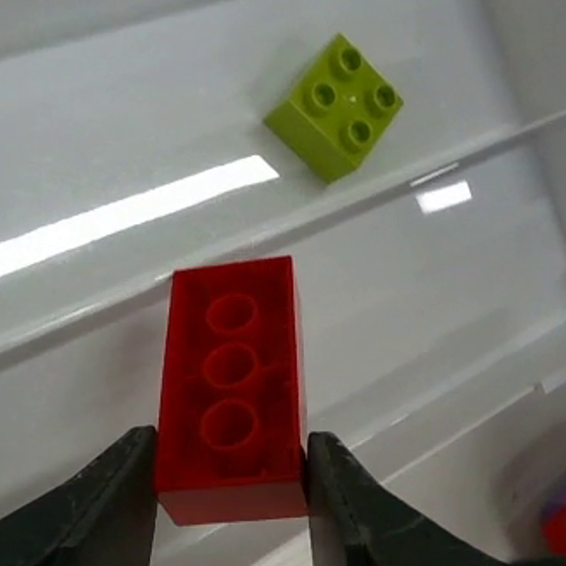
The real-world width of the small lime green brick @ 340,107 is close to 4 cm.
